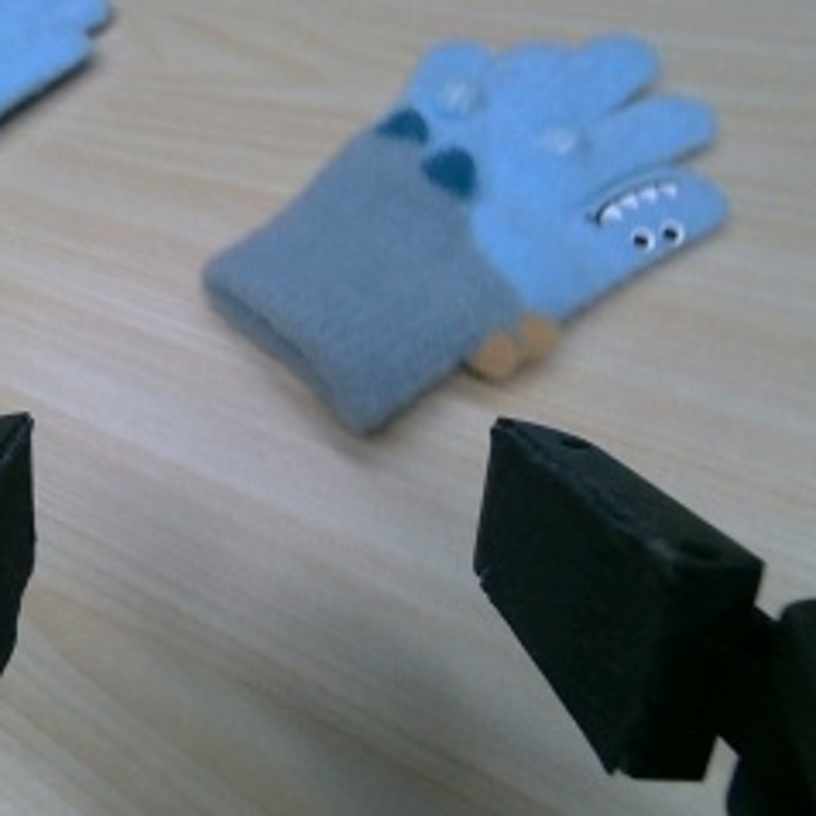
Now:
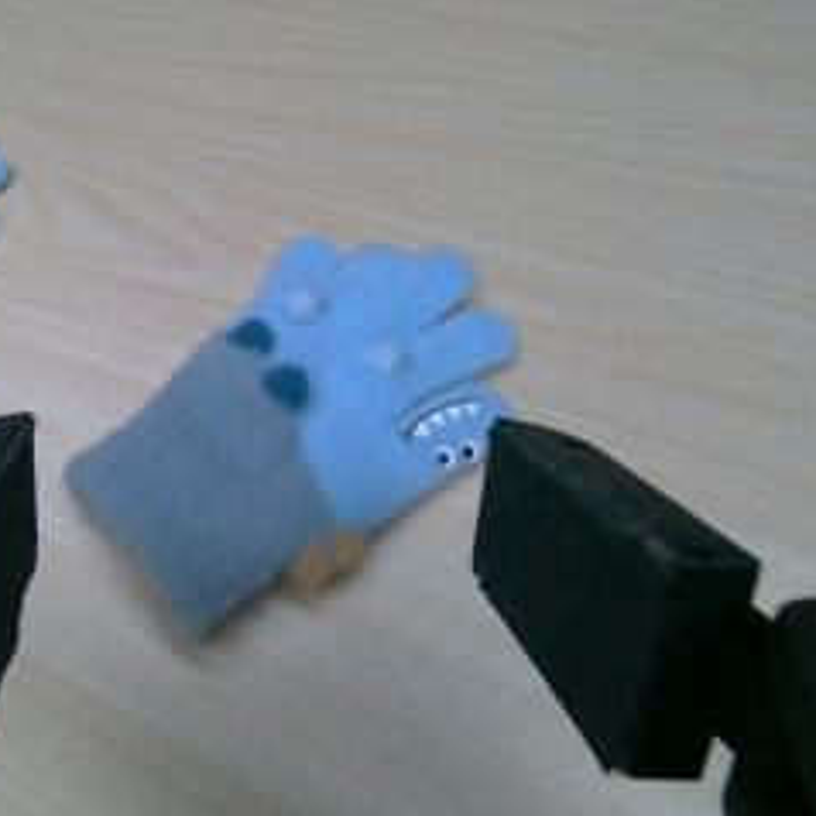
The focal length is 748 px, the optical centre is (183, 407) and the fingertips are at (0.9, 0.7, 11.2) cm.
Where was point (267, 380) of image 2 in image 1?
[428, 167]
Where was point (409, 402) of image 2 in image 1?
[595, 187]
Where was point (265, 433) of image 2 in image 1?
[429, 222]
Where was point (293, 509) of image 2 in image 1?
[471, 292]
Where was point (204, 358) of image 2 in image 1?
[349, 155]
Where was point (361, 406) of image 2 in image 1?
[538, 192]
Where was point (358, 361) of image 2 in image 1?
[529, 148]
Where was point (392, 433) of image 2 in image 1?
[578, 218]
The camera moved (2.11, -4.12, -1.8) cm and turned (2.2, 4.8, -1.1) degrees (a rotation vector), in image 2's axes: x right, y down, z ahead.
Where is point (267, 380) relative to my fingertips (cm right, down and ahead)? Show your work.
In image 1: (428, 167)
Lens distortion: small
Without the rotation = (428, 167) rotated by (-2.2, -4.8, 1.1) degrees = (362, 207)
Disparity in y = 207 - 380 = -173 px
Pixels from centre = 207 - 407 = -200 px
Depth = (focal length · move down - pixels from centre · move ahead) / disparity = (748 · (-4.12) - (-200) · (-1.8)) / (-173) = (-3081.76 - 360) / (-173) = -3441.76 / (-173) = 19.9 cm
Right of the camera = (x - centre x) · depth / focal length = (267 - 183) · 19.9 / 748 = 2.2 cm
Down from the camera = (y - centre y) · depth / focal length = (380 - 407) · 19.9 / 748 = -0.7 cm
From the fingertips = (right, down, depth) - fingertips = (2.2, -0.7, 19.9) - (0.9, 0.7, 11.2) = (1.3, -1.4, 8.7) cm
If I closed now, would that point be between the fingertips? no
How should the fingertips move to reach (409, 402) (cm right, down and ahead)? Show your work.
In image 1: (595, 187)
Lens distortion: small
Without the rotation = (595, 187) rotated by (-2.2, -4.8, 1.1) degrees = (517, 233)
Disparity in y = 233 - 402 = -169 px
Pixels from centre = 233 - 407 = -174 px
Depth = (focal length · move down - pixels from centre · move ahead) / disparity = (748 · (-4.12) - (-174) · (-1.8)) / (-169) = (-3081.76 - 313.2) / (-169) = -3394.96 / (-169) = 20.1 cm
Right of the camera = (x - centre x) · depth / focal length = (409 - 183) · 20.1 / 748 = 6.1 cm
Down from the camera = (y - centre y) · depth / focal length = (402 - 407) · 20.1 / 748 = -0.1 cm
From the fingertips = (right, down, depth) - fingertips = (6.1, -0.1, 20.1) - (0.9, 0.7, 11.2) = (5.2, -0.8, 8.9) cm
If I closed now, would that point be between the fingertips? no
